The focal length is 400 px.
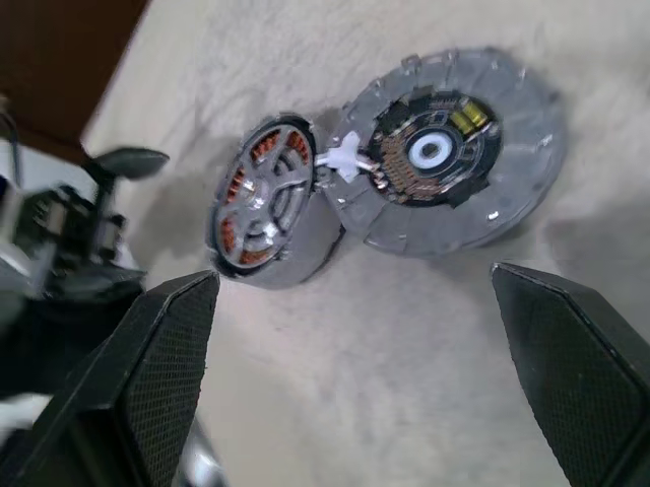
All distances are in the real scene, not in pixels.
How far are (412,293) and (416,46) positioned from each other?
0.395 feet

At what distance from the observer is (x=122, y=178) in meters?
0.278

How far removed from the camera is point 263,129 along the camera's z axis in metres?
0.214

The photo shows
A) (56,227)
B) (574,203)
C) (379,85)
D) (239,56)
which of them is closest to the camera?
(574,203)

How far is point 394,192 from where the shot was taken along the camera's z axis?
0.522 ft

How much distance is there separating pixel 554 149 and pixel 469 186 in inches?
1.08

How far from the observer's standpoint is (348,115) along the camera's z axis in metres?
0.180

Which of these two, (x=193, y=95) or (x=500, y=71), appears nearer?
(x=500, y=71)

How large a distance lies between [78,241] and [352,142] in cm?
18.7

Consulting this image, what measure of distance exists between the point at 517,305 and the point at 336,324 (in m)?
0.099

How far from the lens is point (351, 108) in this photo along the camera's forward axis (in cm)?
18.0

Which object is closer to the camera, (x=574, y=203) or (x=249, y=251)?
(x=574, y=203)

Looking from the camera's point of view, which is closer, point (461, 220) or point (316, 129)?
point (461, 220)

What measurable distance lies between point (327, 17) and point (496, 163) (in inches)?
7.08

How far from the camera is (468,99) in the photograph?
14.6 centimetres

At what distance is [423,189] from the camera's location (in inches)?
5.94

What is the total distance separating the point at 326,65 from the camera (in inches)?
9.56

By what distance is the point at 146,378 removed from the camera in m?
0.062

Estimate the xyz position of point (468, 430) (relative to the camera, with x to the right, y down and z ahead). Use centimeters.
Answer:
(4.8, 6.1, 12.9)

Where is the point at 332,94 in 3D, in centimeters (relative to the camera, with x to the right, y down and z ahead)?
(0.7, -8.6, 23.1)

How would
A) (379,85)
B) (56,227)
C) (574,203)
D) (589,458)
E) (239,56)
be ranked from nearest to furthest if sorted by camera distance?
(589,458), (574,203), (379,85), (56,227), (239,56)

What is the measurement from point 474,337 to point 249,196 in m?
0.132

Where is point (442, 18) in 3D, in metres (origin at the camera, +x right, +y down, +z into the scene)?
(0.055, -0.103, 0.182)
